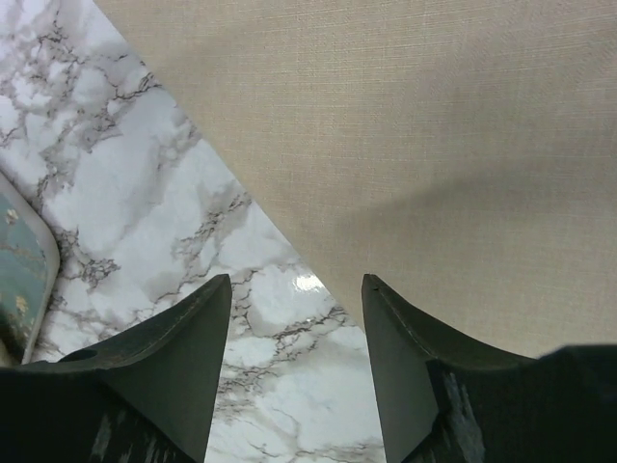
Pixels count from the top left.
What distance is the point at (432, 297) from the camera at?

20.3 cm

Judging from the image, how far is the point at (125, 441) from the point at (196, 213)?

21.1 cm

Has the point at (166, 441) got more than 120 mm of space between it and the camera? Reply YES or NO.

NO

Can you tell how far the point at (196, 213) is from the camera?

26.6 cm

